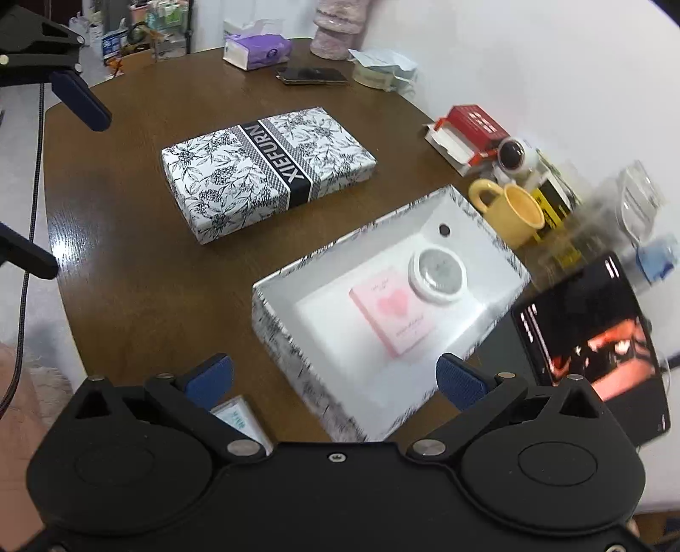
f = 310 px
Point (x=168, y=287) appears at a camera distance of 32.3 centimeters.
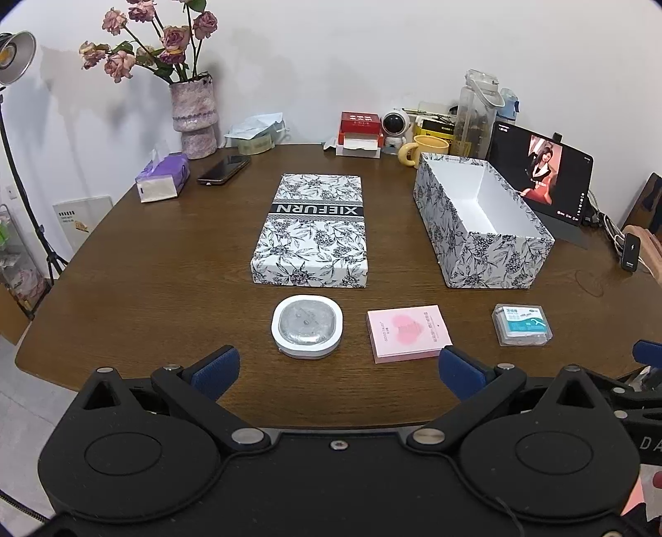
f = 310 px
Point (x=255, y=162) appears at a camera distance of 74.3 centimeters.
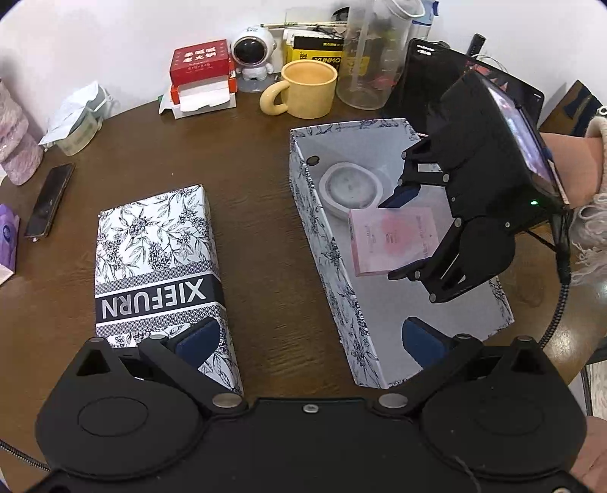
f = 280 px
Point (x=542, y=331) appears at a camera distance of 32.2 centimeters.
